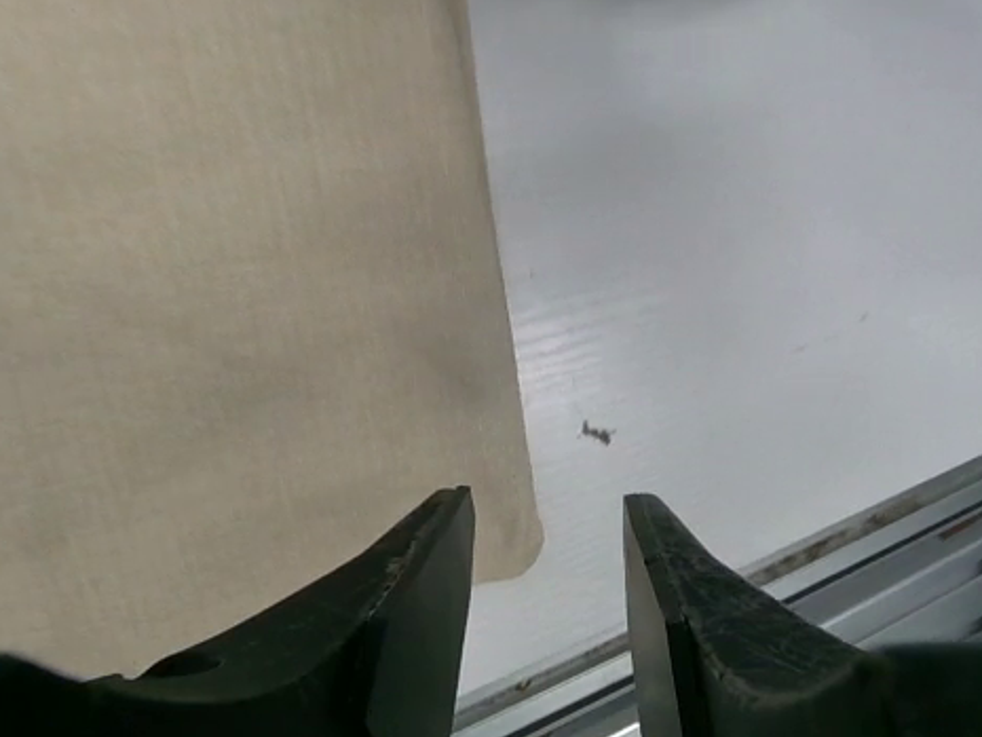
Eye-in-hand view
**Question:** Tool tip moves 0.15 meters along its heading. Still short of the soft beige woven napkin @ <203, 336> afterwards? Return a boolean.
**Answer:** False

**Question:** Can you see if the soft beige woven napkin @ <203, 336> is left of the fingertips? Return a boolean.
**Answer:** True

